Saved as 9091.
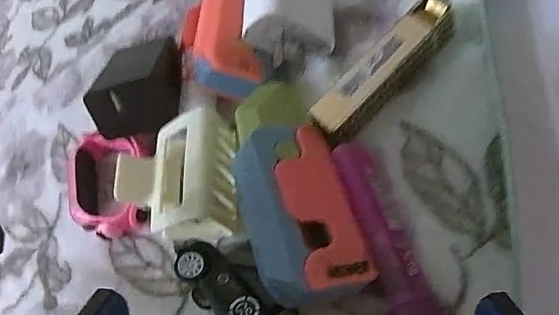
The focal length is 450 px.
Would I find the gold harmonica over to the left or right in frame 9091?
right
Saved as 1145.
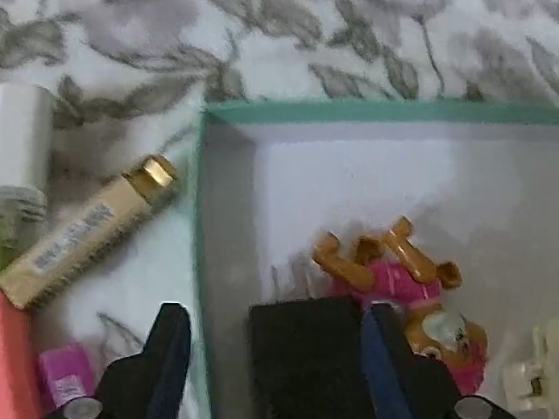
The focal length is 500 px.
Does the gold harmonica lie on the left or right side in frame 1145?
left
